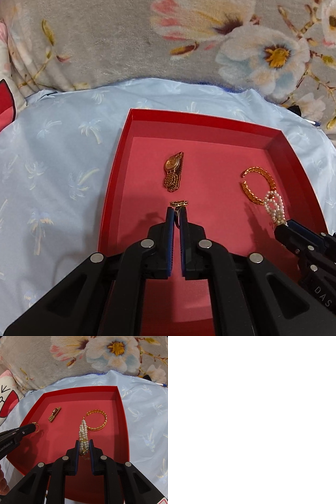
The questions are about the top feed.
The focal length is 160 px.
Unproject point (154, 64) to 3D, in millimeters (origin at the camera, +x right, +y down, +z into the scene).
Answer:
(-30, -213, 289)

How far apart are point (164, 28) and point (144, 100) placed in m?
0.15

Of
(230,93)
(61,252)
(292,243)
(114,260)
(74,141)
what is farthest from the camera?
(230,93)

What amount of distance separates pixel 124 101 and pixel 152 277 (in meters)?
0.28

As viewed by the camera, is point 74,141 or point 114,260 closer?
point 114,260

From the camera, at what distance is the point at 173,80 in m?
0.32

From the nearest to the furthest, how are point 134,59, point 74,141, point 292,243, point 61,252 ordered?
point 292,243 < point 61,252 < point 74,141 < point 134,59

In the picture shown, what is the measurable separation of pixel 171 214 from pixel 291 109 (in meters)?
0.47

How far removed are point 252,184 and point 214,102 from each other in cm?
16.7

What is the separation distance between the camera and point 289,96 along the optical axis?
0.32m

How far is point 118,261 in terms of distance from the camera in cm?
7.1

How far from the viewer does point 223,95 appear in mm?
306

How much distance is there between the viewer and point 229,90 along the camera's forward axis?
32.7 cm

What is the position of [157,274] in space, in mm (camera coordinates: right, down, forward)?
(-6, 50, 66)

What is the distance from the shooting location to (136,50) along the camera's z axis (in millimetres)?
257

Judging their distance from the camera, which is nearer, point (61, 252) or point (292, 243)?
point (292, 243)

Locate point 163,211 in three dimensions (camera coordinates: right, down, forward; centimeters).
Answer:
(-0.5, 4.7, 17.3)

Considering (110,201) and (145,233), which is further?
(145,233)

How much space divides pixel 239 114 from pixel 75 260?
0.33 meters

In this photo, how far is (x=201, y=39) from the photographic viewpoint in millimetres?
232

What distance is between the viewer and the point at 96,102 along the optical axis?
0.865 feet

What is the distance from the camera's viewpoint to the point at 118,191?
0.516 ft

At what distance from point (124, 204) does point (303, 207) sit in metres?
0.23
